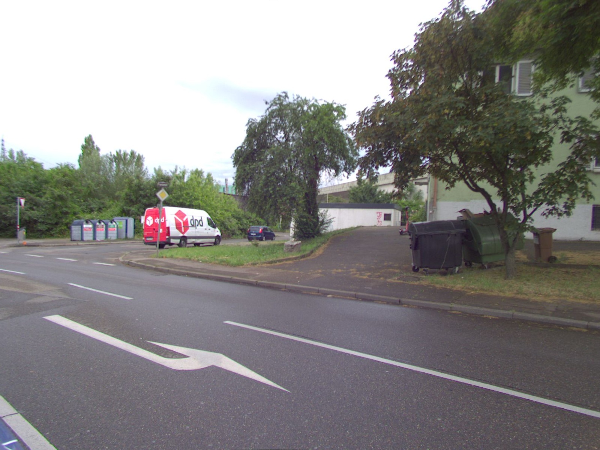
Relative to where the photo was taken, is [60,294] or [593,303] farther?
[60,294]

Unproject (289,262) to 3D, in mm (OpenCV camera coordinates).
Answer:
(-389, 1291, 13350)

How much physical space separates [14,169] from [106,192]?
32.2 ft

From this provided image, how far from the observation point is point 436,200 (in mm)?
16136

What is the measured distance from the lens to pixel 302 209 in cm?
1675

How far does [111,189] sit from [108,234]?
1231cm

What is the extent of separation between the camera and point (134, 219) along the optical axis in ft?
116

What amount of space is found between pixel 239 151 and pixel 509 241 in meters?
12.4

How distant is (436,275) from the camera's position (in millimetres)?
10216

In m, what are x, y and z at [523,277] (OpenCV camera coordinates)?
(5.41, 1.23, 9.45)

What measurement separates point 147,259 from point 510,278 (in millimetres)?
13718

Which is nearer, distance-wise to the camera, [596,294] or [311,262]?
[596,294]

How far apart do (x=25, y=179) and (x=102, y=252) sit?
81.2 feet

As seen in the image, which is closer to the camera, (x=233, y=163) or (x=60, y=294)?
(x=60, y=294)

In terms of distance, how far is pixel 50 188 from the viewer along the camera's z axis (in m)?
36.1

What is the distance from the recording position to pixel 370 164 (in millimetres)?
9214

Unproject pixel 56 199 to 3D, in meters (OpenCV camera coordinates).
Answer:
(-22.67, -2.33, 33.44)

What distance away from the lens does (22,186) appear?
120ft

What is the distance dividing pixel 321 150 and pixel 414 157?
27.4 ft

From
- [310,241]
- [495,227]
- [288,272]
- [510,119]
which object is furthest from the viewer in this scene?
[310,241]

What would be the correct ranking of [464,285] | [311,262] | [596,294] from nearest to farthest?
[596,294] → [464,285] → [311,262]

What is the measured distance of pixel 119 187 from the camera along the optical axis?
135 feet

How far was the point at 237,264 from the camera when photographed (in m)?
12.9
